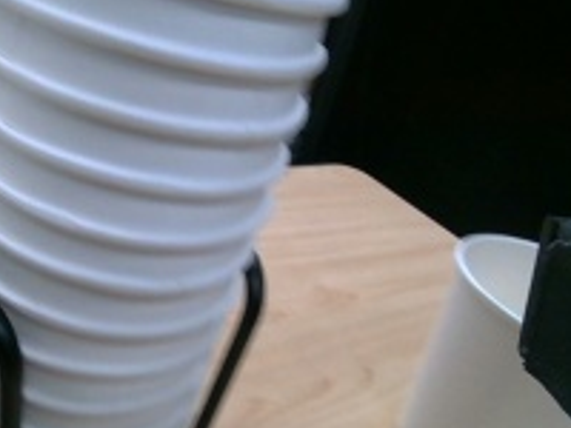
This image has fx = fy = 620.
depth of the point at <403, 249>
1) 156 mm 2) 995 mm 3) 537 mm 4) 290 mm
3)
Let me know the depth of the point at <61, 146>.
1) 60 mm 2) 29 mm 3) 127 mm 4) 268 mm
3)
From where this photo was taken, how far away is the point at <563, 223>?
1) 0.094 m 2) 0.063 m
1)
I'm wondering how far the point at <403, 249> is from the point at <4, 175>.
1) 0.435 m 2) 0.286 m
1)
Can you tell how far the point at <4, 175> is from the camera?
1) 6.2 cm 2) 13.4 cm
2)
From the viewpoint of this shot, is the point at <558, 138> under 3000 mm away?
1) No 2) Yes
2)
